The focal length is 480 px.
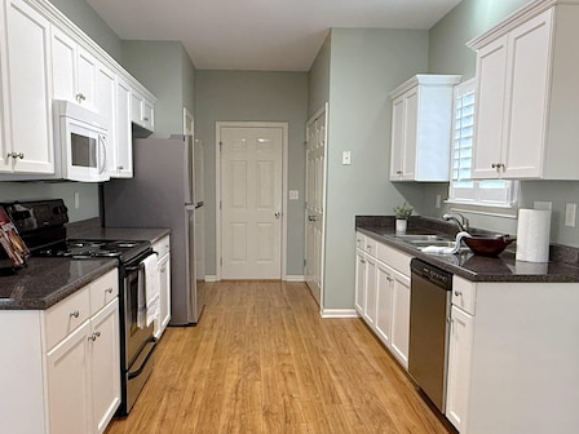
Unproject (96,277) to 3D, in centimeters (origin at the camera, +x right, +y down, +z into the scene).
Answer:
(-90, 28, 219)

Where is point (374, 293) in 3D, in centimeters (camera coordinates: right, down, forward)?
(71, 65, 403)

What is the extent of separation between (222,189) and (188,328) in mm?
2618

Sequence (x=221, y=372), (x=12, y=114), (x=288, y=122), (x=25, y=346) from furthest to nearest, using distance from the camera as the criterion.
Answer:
(x=288, y=122)
(x=221, y=372)
(x=12, y=114)
(x=25, y=346)

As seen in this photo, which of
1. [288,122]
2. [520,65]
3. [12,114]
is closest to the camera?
[12,114]

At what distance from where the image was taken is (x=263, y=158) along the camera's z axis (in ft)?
21.4

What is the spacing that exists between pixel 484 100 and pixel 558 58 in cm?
57

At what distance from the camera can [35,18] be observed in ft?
7.41

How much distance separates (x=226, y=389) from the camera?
3030 millimetres

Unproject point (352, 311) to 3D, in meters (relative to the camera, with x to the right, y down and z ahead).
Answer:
(0.62, 0.95, 4.74)

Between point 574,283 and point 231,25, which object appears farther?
point 231,25

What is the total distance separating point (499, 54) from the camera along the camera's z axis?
266cm

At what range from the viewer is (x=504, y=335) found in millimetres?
2277

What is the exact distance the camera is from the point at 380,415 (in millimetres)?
2725

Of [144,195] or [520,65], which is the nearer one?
[520,65]

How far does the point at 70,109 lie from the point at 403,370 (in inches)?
107

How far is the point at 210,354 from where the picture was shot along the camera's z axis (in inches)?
144

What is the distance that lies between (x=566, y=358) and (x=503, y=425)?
1.46ft

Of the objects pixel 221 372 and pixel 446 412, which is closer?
pixel 446 412

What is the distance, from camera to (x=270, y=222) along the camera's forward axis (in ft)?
21.6

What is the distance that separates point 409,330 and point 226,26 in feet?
10.4

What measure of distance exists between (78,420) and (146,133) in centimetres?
346

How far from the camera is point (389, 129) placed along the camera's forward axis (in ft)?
15.2
